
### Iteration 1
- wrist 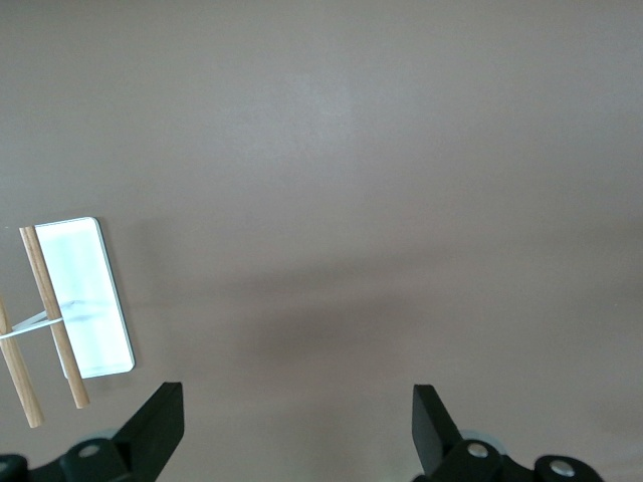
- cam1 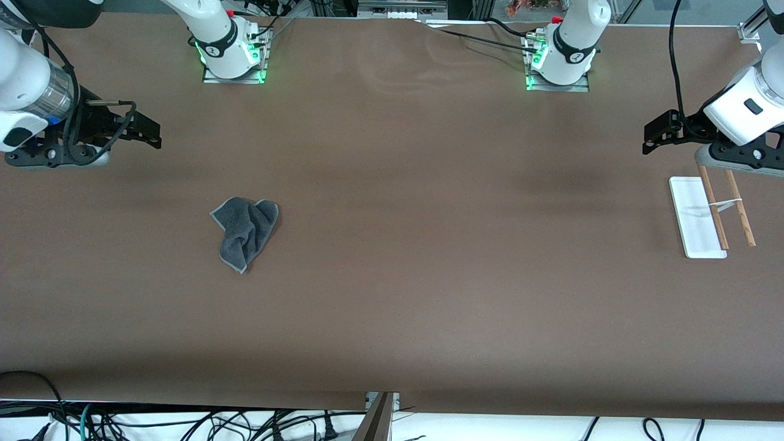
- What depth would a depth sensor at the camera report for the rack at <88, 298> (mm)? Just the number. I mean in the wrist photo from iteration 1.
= 572
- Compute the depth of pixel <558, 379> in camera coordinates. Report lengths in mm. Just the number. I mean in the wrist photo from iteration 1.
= 615

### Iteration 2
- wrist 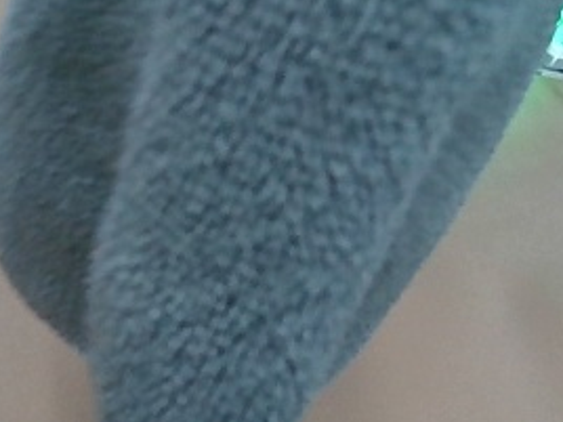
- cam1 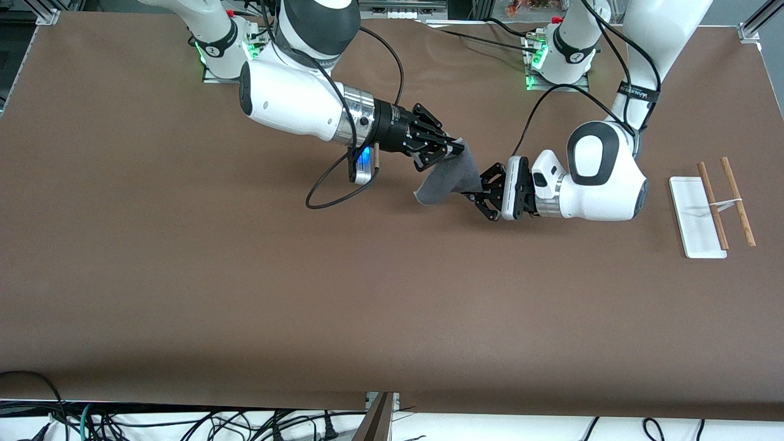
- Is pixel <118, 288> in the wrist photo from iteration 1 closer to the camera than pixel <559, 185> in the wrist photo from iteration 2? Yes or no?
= yes
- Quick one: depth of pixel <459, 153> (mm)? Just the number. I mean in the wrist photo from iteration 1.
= 549
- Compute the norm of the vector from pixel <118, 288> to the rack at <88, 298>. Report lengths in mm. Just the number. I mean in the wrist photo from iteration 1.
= 44
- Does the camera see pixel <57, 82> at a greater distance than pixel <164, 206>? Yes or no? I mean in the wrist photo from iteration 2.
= yes
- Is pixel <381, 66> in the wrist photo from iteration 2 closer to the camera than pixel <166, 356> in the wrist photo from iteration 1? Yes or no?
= yes
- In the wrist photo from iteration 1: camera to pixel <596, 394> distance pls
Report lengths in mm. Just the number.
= 621
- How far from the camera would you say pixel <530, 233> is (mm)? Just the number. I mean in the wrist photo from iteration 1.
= 572
